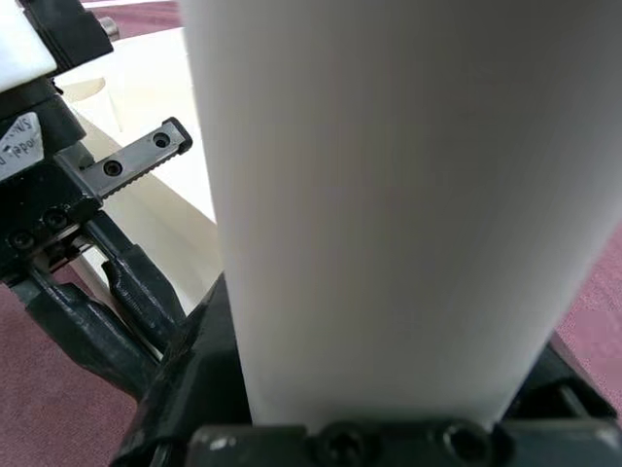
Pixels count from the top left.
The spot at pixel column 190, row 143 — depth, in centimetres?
15.0 cm
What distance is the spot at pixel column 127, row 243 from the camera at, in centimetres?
13.5 cm
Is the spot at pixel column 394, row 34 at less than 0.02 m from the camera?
no
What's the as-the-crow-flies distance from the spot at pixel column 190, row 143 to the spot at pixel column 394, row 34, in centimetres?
12.5 cm
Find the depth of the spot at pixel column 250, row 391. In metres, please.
0.067 m
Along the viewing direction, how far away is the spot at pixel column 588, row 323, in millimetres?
225 mm
